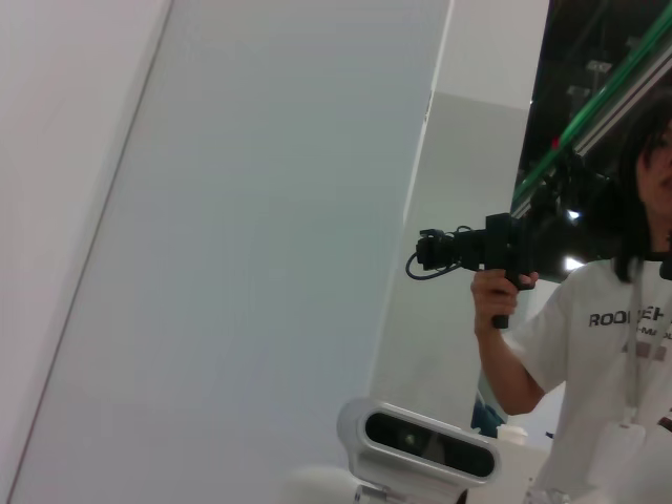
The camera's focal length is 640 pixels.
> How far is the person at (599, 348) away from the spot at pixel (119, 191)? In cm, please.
72.2
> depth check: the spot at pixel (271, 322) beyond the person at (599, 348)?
No
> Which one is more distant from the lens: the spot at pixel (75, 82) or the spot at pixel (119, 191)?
spot at pixel (119, 191)
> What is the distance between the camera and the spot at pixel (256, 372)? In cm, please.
74.5
